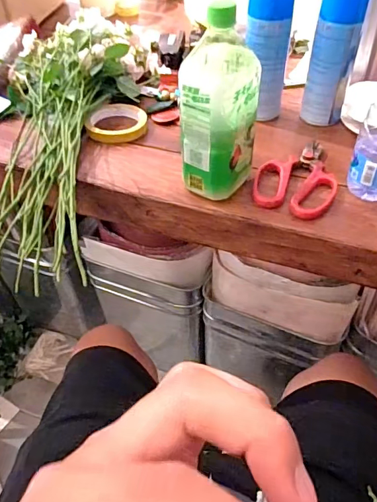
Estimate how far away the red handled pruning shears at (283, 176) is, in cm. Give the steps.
Edges: (256, 205), (331, 173)
Actual size across the line of sight ~ 11.2 cm
Size in the image = sqrt((331 - 256)**2 + (205 - 173)**2) = 82 px
Focal length ~ 430 px
Depth = focal length * actual size / size in the image = 430 * 11.2 / 82 = 58.7 cm
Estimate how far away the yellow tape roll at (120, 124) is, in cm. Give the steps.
Edges: (85, 125), (147, 124)
Actual size across the line of sight ~ 10.0 cm
Size in the image = sqrt((147 - 85)**2 + (125 - 124)**2) = 62 px
Depth = focal length * actual size / size in the image = 430 * 10.0 / 62 = 69.4 cm
